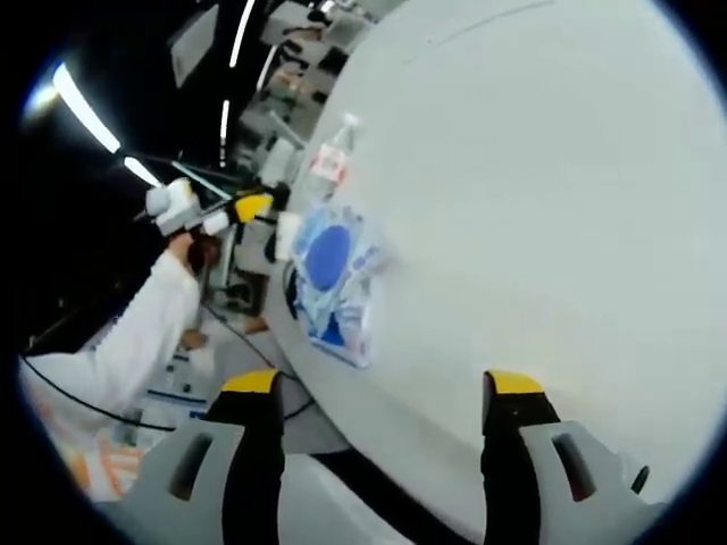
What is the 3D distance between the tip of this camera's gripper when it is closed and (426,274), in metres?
0.087

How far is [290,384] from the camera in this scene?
36.5 cm

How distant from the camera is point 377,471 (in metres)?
0.176

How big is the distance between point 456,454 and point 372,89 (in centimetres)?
56.0

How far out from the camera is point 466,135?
0.605ft

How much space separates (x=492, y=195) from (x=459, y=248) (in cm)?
4.7

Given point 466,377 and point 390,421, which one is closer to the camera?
point 466,377

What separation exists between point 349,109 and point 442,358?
0.525 metres

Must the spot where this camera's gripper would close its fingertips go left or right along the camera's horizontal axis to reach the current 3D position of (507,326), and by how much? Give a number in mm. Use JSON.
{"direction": "right", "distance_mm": 70}

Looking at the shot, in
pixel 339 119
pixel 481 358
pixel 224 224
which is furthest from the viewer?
pixel 339 119

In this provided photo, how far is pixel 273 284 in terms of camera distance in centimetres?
59.7

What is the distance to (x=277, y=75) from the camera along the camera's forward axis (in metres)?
2.759

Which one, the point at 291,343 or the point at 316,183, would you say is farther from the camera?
the point at 291,343

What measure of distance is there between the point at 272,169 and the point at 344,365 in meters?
2.015

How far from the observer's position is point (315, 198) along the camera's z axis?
46.6 cm

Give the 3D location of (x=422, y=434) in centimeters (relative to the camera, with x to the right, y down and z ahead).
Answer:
(3.7, 13.5, 15.5)

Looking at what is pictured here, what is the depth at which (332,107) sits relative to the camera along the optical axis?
1.922 ft

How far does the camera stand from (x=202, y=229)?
255mm

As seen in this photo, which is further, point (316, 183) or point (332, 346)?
point (316, 183)

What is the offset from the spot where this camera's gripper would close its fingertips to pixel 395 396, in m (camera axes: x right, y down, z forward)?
(0.006, 0.060, 0.060)

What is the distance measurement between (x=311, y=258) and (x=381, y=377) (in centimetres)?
17.9

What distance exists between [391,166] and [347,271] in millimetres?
140

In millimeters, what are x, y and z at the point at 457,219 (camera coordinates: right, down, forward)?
(63, -36, 179)

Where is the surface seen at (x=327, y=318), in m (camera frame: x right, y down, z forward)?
(-0.045, 0.049, 0.215)

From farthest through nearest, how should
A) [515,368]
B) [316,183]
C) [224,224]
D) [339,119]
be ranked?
[339,119], [316,183], [224,224], [515,368]

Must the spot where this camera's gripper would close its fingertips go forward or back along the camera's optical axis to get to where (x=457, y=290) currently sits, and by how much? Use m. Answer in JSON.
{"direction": "forward", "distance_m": 0.039}

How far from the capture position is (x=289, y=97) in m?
3.091
